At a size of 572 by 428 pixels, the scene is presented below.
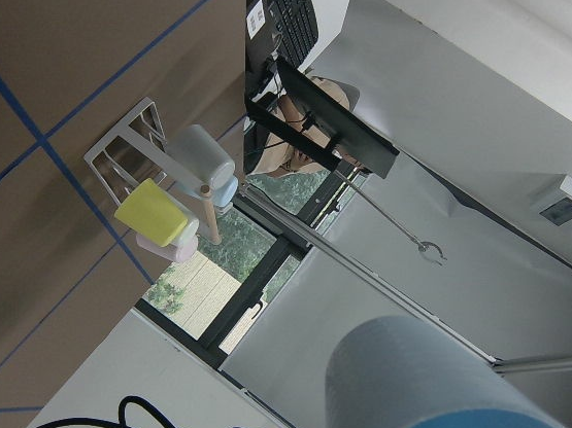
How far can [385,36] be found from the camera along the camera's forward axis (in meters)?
2.382

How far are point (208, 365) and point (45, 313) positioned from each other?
1748mm

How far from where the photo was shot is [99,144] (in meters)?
0.691

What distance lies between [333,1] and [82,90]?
106.4 centimetres

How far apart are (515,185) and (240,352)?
5.734 feet

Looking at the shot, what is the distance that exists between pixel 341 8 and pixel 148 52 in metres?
1.072

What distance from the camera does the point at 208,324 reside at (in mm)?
2669

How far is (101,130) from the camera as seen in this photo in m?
0.680

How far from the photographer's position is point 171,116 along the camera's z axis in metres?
0.824

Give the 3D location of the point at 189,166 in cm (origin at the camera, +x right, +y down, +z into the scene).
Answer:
(-14.5, -7.2, 72.4)

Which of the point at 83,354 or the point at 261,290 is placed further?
the point at 261,290

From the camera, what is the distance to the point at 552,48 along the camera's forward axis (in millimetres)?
2183

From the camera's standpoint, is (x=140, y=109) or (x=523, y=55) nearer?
(x=140, y=109)

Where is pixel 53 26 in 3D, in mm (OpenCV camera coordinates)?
(-237, -192, 497)

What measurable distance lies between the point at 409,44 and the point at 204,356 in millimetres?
1912

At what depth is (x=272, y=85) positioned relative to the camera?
56.68 inches

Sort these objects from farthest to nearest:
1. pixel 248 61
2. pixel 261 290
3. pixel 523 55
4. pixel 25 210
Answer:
pixel 261 290 → pixel 523 55 → pixel 248 61 → pixel 25 210

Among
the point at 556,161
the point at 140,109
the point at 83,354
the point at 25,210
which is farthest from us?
the point at 556,161

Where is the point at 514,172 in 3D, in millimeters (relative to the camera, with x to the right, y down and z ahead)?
(1227, -224, 2542)

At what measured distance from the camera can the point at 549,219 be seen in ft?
8.316

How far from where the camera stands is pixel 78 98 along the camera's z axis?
1.968ft

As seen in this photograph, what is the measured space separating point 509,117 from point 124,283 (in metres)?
1.969

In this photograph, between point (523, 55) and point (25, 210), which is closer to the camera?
point (25, 210)
